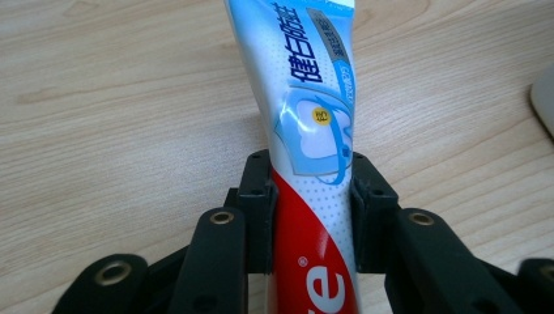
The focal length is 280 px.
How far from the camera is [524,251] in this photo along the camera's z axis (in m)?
0.135

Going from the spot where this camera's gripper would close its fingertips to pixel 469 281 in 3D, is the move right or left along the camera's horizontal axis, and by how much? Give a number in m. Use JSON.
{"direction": "right", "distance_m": 0.025}

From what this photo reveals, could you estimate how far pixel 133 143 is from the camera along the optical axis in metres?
0.149

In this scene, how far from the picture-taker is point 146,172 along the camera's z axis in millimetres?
144

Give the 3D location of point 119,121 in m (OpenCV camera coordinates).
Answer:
(-0.086, -0.020, 0.153)

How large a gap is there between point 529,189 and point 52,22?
0.948ft

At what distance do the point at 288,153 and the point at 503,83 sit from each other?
0.161m

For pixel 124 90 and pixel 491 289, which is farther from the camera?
pixel 124 90

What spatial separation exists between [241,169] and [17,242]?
4.29 inches

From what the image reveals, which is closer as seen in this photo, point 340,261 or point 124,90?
point 340,261

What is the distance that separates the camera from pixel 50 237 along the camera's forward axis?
133mm

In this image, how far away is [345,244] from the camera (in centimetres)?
7.9

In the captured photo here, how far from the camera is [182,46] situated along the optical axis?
170mm

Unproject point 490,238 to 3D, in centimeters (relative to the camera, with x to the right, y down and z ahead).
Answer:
(10.4, 4.0, 13.7)

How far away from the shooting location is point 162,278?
6.4 cm

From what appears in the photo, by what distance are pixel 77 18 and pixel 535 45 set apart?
28.7cm

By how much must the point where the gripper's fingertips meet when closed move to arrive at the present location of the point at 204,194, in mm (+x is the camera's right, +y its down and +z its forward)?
(-46, 11, 27)

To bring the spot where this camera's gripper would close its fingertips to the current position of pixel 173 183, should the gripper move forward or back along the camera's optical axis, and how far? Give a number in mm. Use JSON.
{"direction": "forward", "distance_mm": 29}

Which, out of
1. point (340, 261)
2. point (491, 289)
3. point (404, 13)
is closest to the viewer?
point (491, 289)

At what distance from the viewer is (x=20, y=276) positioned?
0.127 meters

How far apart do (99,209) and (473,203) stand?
18.6 cm

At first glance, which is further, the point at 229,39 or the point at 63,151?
the point at 229,39

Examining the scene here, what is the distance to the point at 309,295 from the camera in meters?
0.072

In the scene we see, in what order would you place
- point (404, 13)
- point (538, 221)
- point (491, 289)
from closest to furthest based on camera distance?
point (491, 289), point (538, 221), point (404, 13)

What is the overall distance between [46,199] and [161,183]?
0.056 meters

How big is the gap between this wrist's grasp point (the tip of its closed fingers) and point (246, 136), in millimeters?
50

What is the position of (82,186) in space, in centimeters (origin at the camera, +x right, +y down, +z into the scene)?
(-9.7, 1.5, 14.1)
